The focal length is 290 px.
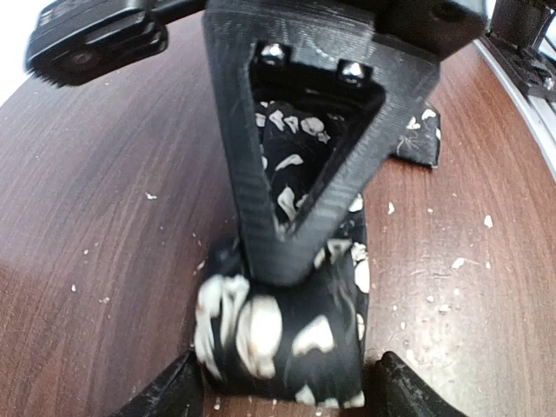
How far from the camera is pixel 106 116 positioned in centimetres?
20.8

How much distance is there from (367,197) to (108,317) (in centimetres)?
13.7

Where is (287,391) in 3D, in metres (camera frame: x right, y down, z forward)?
(0.000, 0.048, 0.071)

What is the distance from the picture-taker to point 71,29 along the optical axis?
62mm

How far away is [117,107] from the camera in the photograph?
21.4 cm

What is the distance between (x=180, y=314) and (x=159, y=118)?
0.481ft

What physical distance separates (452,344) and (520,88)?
0.236m

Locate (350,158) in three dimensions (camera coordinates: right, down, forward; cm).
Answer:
(1.8, -1.6, 7.7)

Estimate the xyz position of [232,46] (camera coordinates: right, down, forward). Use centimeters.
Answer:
(-1.3, -4.3, 6.4)

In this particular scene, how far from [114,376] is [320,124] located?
0.159 metres

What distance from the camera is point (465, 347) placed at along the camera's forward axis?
0.309 feet

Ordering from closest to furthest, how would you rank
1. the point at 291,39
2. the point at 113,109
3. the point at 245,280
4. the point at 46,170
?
the point at 291,39, the point at 245,280, the point at 46,170, the point at 113,109

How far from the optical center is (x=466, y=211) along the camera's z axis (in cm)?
12.8

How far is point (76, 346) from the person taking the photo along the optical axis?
0.106 meters

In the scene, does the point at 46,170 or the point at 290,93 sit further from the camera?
the point at 46,170

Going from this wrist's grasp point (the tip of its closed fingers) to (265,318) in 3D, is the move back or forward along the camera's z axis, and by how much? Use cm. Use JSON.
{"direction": "back", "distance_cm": 1.9}

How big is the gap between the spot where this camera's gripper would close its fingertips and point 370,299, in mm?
43

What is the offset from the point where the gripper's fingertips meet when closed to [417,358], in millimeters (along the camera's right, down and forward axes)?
(50, 1, 3)

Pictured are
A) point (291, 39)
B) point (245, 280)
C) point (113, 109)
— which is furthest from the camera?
point (113, 109)

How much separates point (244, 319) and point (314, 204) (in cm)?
3.7

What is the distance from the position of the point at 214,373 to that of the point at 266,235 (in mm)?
45

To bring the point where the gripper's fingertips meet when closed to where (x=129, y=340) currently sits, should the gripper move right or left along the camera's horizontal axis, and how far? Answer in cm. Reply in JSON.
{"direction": "left", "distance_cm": 6.9}

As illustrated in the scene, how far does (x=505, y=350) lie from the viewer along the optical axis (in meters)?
0.090

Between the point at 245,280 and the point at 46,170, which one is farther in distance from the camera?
the point at 46,170

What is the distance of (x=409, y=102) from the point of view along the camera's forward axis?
0.232ft

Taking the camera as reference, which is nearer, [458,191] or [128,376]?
[128,376]

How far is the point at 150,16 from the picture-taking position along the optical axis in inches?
2.78
